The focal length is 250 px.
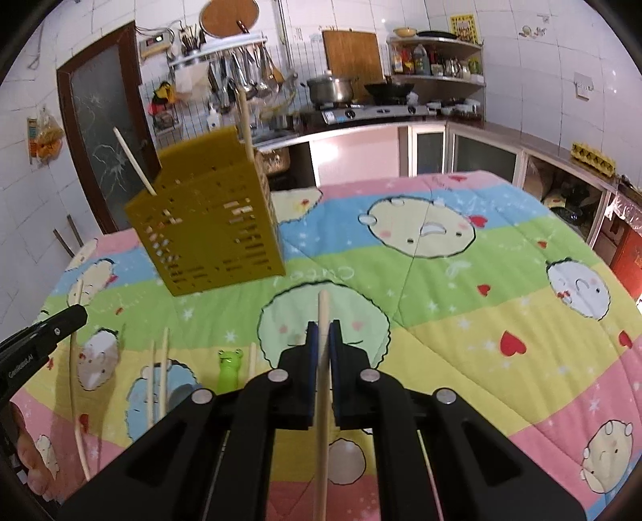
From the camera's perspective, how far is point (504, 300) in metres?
0.184

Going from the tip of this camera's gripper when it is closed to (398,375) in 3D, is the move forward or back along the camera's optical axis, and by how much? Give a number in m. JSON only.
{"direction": "forward", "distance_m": 0.033}

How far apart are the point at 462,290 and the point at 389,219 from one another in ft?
0.481

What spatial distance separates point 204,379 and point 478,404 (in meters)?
0.216

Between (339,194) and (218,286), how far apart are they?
0.237 metres

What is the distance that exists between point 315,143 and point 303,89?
1.990 ft

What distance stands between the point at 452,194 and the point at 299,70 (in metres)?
1.457

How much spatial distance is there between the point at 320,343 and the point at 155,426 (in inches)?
3.28

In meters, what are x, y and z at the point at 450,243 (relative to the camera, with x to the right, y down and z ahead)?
(0.149, -0.023, 0.260)

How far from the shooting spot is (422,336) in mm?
184

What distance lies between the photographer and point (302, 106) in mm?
1355

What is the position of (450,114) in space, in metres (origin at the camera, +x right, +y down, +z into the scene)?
(0.939, -1.092, 1.387)

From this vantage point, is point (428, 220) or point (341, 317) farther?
point (428, 220)

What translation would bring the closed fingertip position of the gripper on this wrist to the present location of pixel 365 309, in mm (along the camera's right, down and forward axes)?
(38, 5, 87)

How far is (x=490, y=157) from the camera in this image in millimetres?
1041

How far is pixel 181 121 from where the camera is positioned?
1143 millimetres

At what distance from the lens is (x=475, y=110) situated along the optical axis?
1.283 m

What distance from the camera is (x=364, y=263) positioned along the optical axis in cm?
26.2

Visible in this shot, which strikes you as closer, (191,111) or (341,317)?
(341,317)

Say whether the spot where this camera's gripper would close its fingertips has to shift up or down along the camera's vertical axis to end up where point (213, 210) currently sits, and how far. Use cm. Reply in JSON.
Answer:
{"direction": "up", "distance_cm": 8.7}

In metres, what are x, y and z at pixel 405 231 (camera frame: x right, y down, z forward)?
(0.103, -0.040, 0.293)

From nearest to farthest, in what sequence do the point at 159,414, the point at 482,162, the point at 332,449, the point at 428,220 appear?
the point at 332,449
the point at 159,414
the point at 428,220
the point at 482,162

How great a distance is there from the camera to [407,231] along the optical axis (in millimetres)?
292

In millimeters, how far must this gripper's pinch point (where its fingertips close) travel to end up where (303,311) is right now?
96

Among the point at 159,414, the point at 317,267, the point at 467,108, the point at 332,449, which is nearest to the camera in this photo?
the point at 332,449

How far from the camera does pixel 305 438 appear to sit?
5.37 inches
